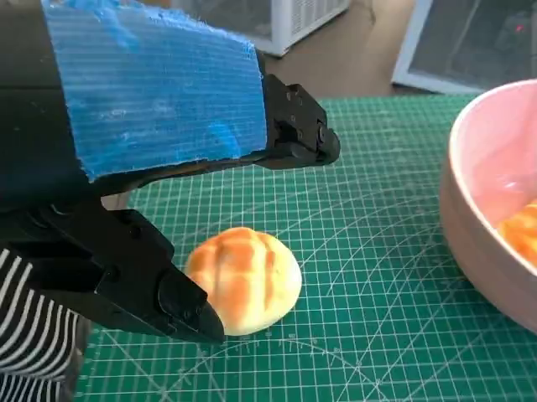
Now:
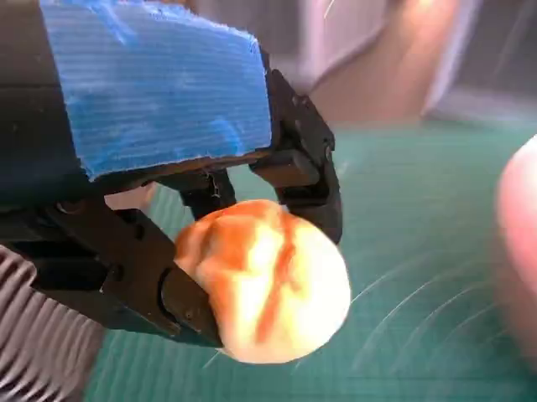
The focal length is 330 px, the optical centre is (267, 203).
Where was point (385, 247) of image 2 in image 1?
[365, 190]
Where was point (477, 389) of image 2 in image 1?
[438, 300]
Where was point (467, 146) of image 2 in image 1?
[440, 101]
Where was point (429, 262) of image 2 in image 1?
[403, 202]
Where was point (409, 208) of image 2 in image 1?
[387, 156]
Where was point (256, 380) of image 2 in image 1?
hidden
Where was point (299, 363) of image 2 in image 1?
hidden
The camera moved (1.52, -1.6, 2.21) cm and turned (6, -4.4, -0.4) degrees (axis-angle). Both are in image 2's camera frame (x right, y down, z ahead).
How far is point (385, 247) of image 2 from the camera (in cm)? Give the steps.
Same point in image 1: (365, 190)
Lens distortion: small
With the camera's turn undone = (365, 190) rotated by (-6, 4.4, 0.4) degrees = (393, 226)
Disparity in y = 226 − 247 = -21 px
Pixels from centre = 226 − 203 = 23 px
Depth = (focal length × move down − pixels from centre × move ahead) / disparity = (330 × (-1.6) − 23 × 2.21) / (-21) = (-528 − 50.83) / (-21) = -578.83 / (-21) = 27.6 cm
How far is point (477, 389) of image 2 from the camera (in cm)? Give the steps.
Same point in image 1: (438, 300)
Lens distortion: small
With the camera's turn undone = (438, 300) rotated by (-6, 4.4, 0.4) degrees = (478, 346)
Disparity in y = 346 − 389 = -43 px
Pixels from centre = 346 − 203 = 143 px
Depth = (focal length × move down − pixels from centre × move ahead) / disparity = (330 × (-1.6) − 143 × 2.21) / (-43) = (-528 − 316.03) / (-43) = -844.03 / (-43) = 19.6 cm
